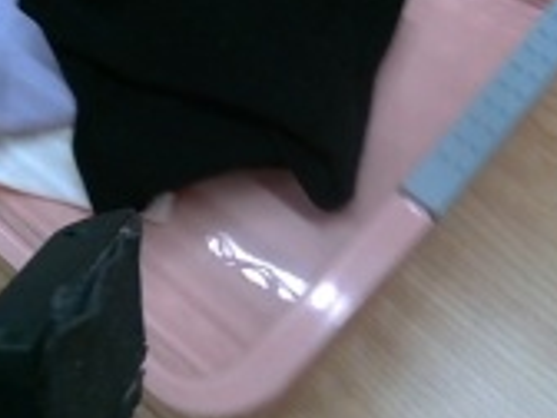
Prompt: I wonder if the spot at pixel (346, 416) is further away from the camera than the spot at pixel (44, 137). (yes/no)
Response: No

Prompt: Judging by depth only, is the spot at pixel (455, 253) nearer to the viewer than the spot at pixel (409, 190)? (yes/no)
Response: No

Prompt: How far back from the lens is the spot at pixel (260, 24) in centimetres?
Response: Maybe 24.5 centimetres.

